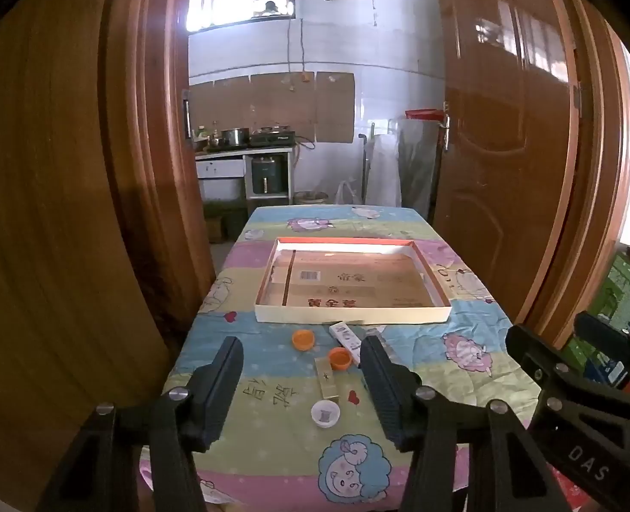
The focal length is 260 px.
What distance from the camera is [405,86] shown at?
75.47 inches

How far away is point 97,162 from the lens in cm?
18.1

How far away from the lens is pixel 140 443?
0.177 feet

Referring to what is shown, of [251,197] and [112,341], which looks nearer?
[112,341]

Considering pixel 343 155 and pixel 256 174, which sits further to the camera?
pixel 343 155

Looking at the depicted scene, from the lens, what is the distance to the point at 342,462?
199 mm

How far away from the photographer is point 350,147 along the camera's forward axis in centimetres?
218.8

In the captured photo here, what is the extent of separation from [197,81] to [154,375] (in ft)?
8.253

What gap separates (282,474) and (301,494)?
0.028 m

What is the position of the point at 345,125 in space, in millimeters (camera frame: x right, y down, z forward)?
(275, -1152, 2106)

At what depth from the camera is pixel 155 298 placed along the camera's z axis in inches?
12.26

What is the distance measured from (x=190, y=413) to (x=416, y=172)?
1.935 metres

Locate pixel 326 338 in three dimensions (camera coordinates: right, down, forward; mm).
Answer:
(17, 114, 354)

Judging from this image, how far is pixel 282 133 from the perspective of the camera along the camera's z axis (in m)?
1.700

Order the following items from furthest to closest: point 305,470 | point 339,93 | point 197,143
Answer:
1. point 339,93
2. point 197,143
3. point 305,470

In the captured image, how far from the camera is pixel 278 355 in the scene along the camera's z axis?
32.3cm

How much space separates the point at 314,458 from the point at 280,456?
0.034 meters

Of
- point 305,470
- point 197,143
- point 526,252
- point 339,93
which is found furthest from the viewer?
point 339,93

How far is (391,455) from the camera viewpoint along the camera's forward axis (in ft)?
0.663

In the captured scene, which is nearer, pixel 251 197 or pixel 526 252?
pixel 526 252

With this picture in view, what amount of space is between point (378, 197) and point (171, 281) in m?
1.534

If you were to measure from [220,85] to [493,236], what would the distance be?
2.341 metres

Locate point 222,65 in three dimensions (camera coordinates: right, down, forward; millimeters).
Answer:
(-788, -1718, 1795)
